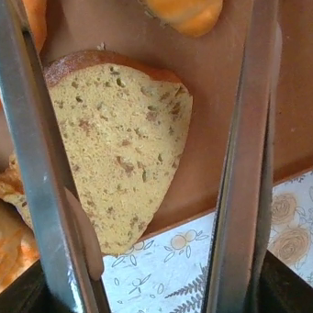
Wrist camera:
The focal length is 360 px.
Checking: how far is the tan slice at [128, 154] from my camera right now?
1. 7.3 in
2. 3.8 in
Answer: 1. 7.3 in
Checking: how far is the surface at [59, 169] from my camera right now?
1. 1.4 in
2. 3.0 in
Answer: 2. 3.0 in
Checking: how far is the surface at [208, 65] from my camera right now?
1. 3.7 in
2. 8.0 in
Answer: 2. 8.0 in
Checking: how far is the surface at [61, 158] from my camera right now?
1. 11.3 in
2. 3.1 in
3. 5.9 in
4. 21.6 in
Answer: 2. 3.1 in
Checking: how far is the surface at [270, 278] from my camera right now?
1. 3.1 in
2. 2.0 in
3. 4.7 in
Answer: 1. 3.1 in
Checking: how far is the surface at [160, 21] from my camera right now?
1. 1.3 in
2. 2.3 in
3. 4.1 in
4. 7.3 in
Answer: 4. 7.3 in
